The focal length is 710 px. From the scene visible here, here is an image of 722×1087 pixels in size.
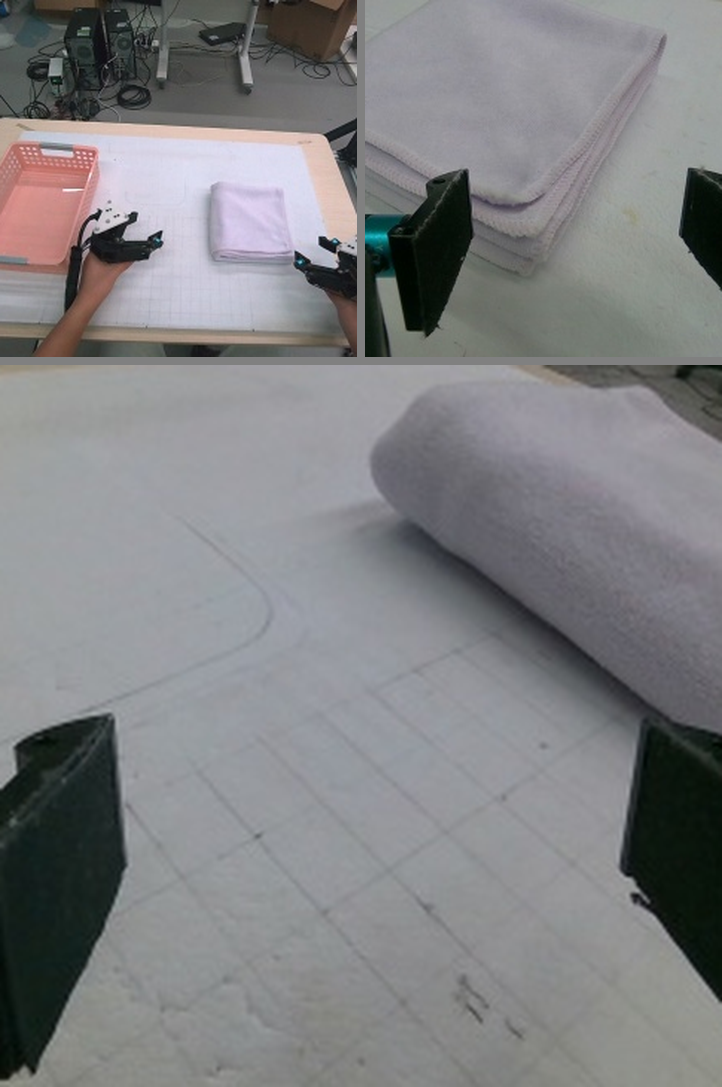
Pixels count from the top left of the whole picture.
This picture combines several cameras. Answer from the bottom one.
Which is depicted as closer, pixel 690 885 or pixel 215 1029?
pixel 690 885

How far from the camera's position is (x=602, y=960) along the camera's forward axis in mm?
153

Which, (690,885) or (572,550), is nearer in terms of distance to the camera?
(690,885)

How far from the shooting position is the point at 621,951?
156 mm

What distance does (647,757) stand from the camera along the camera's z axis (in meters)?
0.098

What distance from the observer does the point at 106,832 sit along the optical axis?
8.9cm

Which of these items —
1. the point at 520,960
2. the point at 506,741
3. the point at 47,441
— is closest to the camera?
the point at 520,960

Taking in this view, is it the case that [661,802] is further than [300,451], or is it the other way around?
[300,451]

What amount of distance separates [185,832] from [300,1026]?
1.92 inches

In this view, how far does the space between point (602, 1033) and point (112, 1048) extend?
0.092 m

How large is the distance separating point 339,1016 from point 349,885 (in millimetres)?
29

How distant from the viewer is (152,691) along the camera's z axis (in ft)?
0.605

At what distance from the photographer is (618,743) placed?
210mm

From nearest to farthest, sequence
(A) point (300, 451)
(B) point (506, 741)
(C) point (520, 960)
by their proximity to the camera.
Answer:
(C) point (520, 960), (B) point (506, 741), (A) point (300, 451)

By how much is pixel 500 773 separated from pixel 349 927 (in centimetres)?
6.5

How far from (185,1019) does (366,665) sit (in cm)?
11.8

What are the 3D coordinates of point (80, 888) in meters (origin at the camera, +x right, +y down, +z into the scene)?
(-0.033, 0.019, 0.080)

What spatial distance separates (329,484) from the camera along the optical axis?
0.990 feet

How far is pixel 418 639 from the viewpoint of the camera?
0.229 m

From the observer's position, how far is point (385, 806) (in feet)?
0.565

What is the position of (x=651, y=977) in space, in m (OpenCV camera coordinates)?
(0.060, 0.052, 0.153)

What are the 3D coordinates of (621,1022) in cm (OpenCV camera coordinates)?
(5.1, 5.8, 14.4)

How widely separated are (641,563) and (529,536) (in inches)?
1.32
